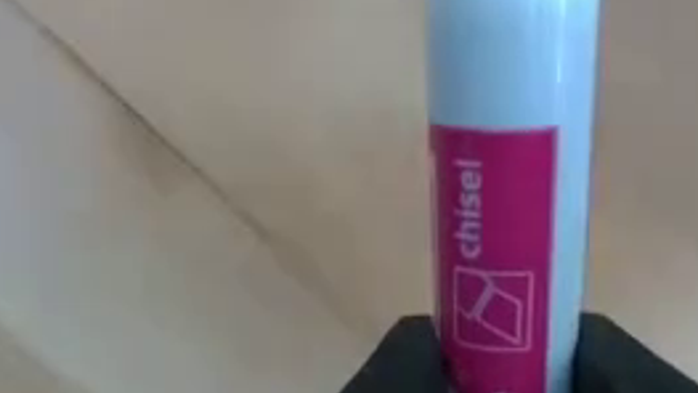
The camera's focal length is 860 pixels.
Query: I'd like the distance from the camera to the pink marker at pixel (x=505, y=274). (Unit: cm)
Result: 8.7 cm
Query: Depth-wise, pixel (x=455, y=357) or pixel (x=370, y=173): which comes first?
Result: pixel (x=455, y=357)
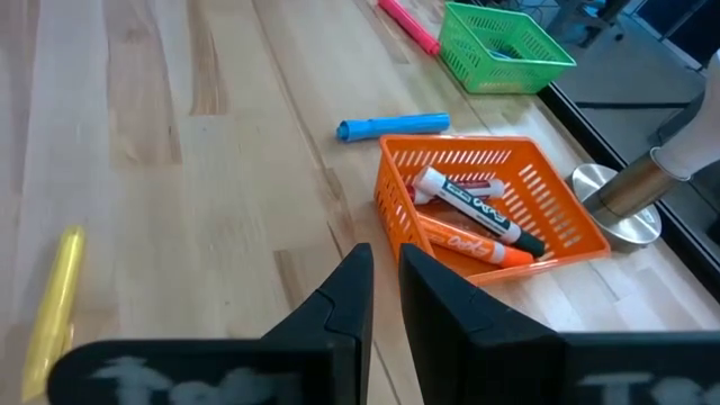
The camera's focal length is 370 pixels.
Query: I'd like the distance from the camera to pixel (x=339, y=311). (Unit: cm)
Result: 6.6 cm
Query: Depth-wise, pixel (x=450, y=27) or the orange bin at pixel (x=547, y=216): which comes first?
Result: the orange bin at pixel (x=547, y=216)
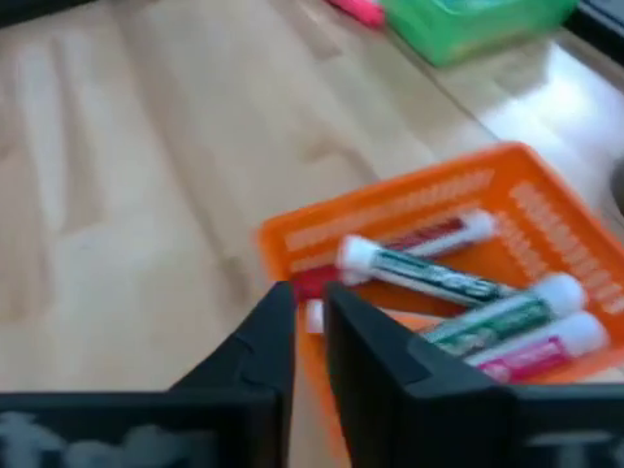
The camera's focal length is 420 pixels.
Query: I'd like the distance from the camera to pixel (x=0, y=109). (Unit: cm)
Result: 33.0 cm
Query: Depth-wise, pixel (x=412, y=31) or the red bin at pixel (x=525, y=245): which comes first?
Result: the red bin at pixel (x=525, y=245)
